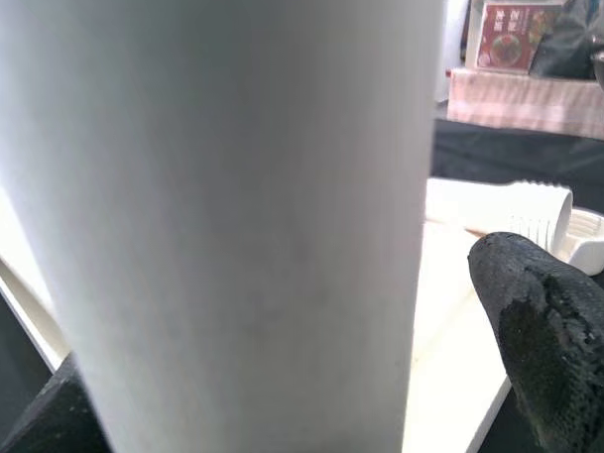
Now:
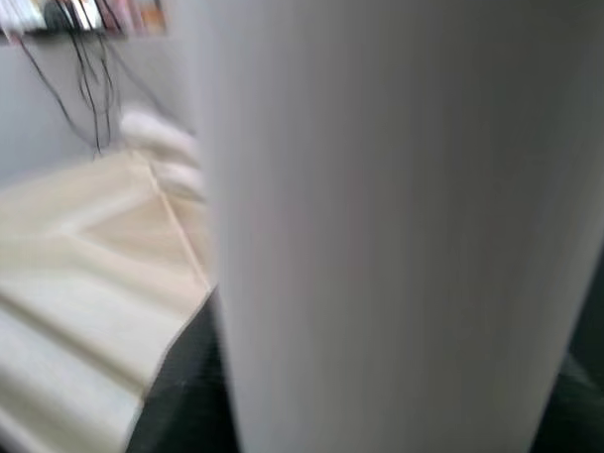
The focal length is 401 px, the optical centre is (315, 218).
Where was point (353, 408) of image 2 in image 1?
out of view
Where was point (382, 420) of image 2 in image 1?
out of view
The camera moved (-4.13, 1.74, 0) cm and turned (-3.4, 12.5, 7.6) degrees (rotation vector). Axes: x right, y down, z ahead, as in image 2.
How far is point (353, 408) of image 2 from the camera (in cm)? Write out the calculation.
Same point in image 1: out of view, so can't triangulate
Depth ≈ 6.1 cm
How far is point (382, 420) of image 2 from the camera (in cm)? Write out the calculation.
Same point in image 1: out of view, so can't triangulate
Depth ≈ 6.1 cm
